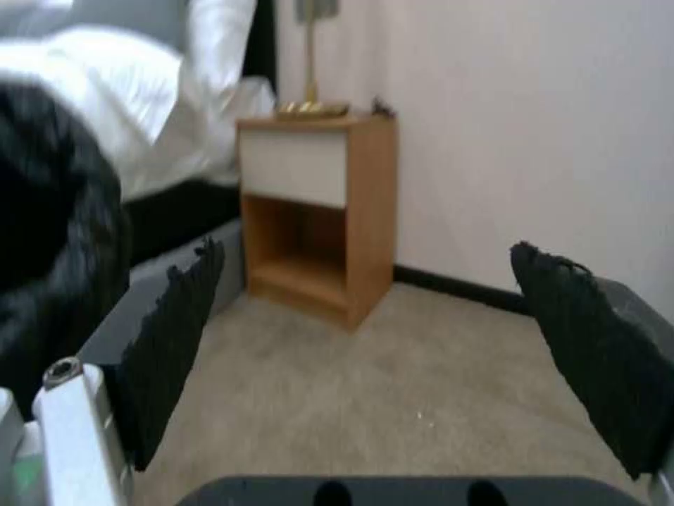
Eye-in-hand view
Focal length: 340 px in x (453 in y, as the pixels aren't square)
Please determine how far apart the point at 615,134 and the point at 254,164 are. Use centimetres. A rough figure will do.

about 94 centimetres

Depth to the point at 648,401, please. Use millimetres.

about 71 millimetres

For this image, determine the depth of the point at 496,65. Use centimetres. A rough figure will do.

about 93 centimetres

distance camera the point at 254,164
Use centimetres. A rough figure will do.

about 100 centimetres

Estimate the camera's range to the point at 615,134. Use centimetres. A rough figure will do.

about 83 centimetres

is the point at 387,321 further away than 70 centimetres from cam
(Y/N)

Y

